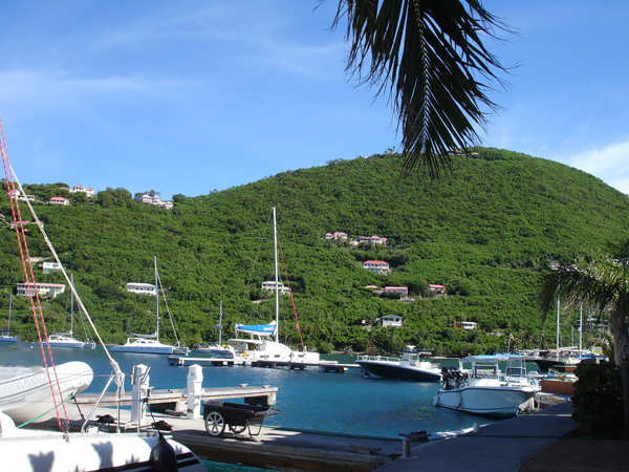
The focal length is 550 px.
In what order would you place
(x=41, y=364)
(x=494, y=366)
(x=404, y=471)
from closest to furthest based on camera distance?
(x=41, y=364) → (x=404, y=471) → (x=494, y=366)

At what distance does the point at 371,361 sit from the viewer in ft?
133

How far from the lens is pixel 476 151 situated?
3.29m

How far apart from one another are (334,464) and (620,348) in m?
7.44

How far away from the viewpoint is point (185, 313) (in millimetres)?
74688

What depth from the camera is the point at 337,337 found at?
7181 cm

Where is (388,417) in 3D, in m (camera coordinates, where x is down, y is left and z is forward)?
(7.33, -2.98, 22.14)

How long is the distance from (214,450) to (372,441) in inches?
120

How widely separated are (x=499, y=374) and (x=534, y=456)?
725 inches

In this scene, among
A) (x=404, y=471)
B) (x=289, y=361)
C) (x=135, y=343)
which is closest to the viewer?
(x=404, y=471)

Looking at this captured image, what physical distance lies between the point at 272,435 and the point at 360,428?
9060 mm

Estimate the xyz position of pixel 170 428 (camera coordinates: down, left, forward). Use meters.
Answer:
(3.52, 2.64, 10.04)

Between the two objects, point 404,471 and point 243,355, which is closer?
point 404,471

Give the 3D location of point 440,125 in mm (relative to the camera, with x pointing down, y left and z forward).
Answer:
(-592, -676, 2938)

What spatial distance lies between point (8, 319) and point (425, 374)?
1262 inches

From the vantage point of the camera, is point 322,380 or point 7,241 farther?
point 7,241

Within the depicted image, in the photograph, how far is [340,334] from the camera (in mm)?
72250

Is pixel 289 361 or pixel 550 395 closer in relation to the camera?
pixel 550 395

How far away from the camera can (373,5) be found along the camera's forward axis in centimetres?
279

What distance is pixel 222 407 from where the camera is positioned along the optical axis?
10680 mm

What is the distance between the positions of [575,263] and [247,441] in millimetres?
9026

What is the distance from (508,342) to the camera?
209ft

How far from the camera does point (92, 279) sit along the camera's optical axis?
261 ft
